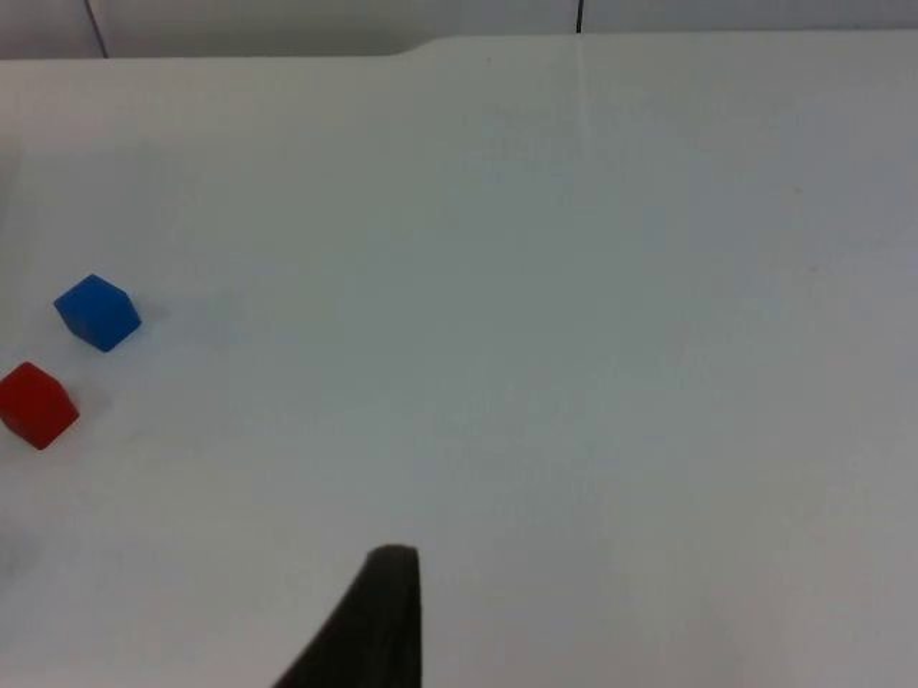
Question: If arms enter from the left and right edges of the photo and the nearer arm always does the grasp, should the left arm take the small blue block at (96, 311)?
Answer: Yes.

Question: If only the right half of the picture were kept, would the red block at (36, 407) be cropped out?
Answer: Yes.

